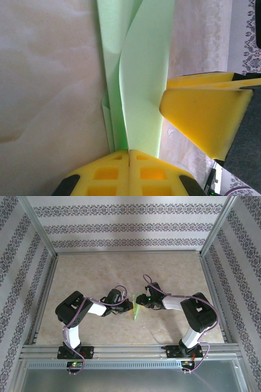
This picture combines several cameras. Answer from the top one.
up or down, end-effector frame, gripper line to the paper at (143, 82), how far
Report lengths in centimetres. Digits only. Use signs: + is up.
+3.9
What depth would a depth sensor at the camera report for the paper at (143, 82)? Report lengths in centimetres. Digits only.
9.6
Relative to my fingertips, how far to the side is the paper at (143, 82)? Report lengths in centimetres. Digits only. Count right as positive.
+0.8
